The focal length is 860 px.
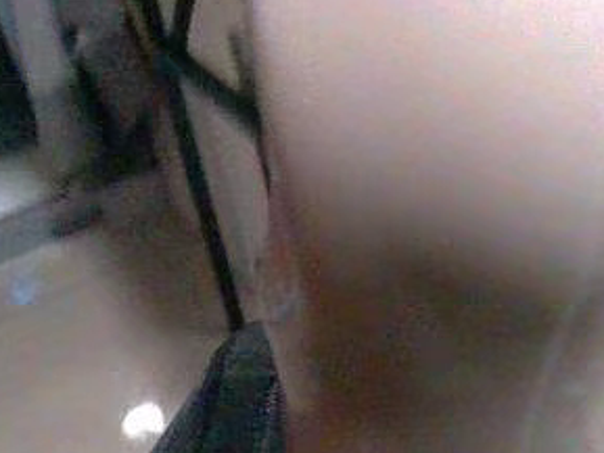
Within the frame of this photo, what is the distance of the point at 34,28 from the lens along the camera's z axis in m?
1.182

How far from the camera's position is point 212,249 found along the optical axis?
113.5 cm

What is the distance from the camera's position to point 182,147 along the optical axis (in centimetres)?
105.1

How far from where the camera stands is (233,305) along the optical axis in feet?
3.755

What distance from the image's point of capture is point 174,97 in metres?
1.019

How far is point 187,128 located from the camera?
1038 millimetres

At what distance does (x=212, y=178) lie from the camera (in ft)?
3.756

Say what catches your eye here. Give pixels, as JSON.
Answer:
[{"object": "broom handle", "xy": [510, 188]}]

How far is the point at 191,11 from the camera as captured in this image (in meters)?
0.922
